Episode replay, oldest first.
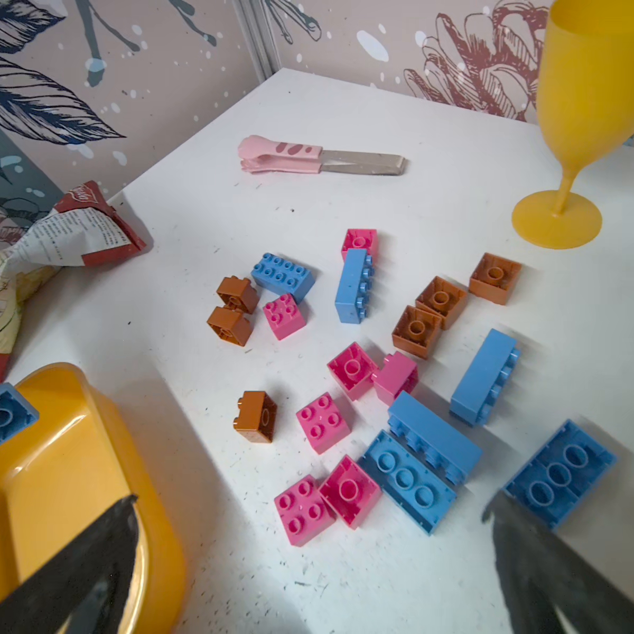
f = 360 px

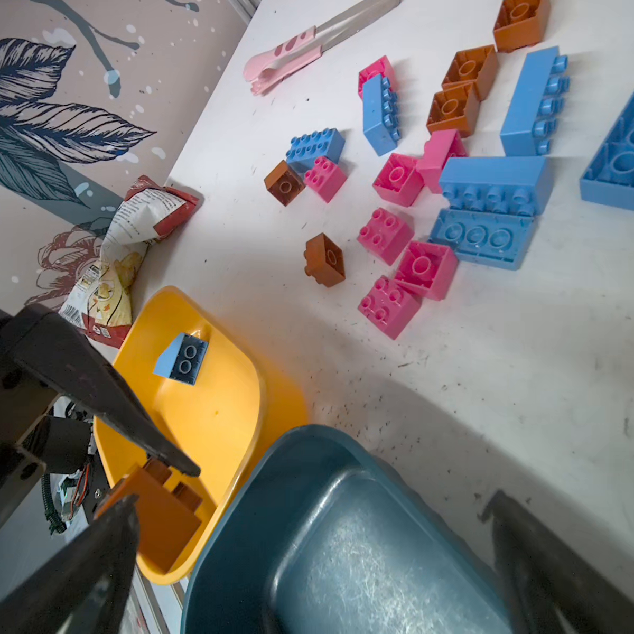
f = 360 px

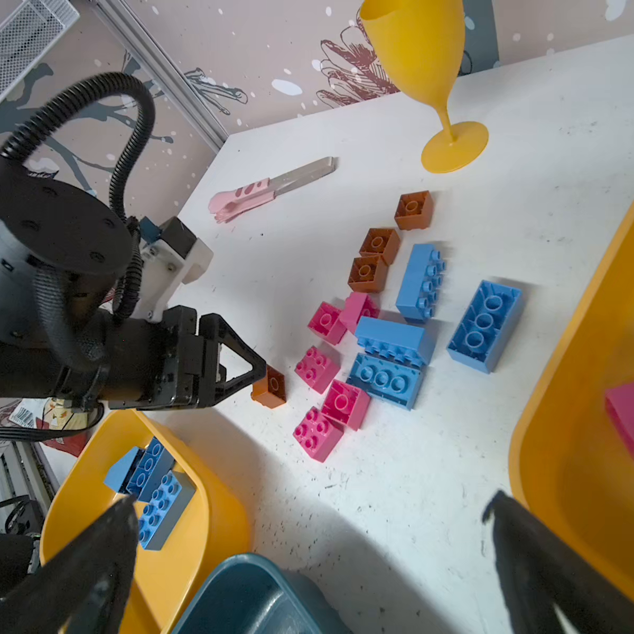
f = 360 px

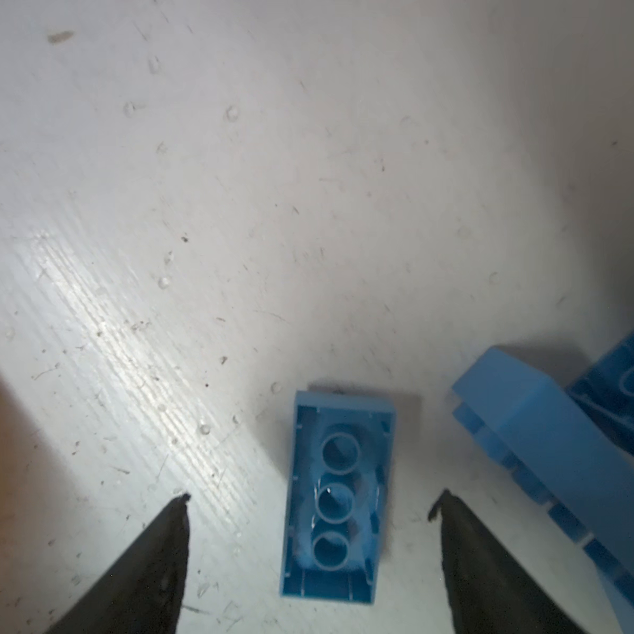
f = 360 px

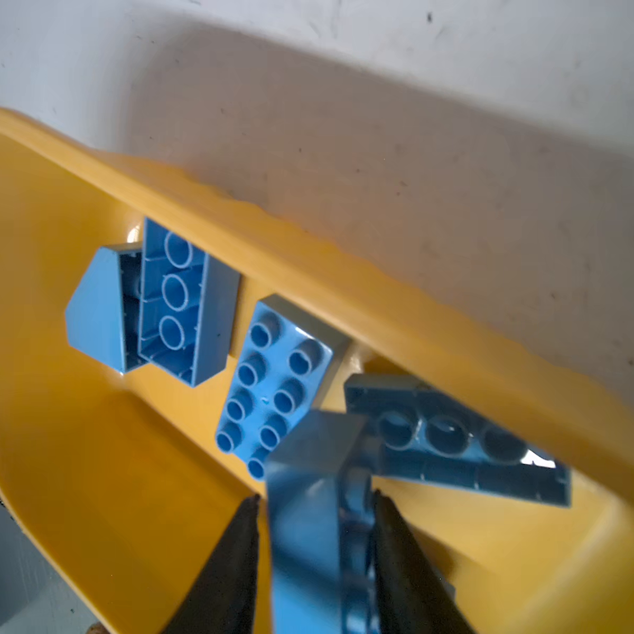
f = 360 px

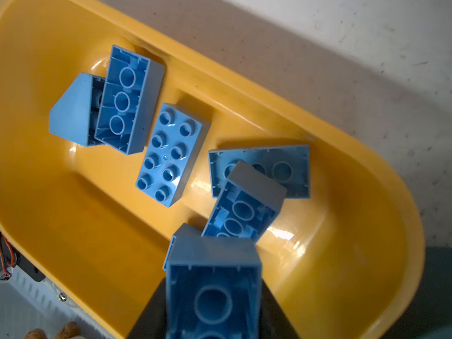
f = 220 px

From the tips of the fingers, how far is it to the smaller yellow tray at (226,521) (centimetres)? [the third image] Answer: approx. 24.1 cm
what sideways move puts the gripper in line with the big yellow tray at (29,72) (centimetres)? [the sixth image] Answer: 12.3 cm left
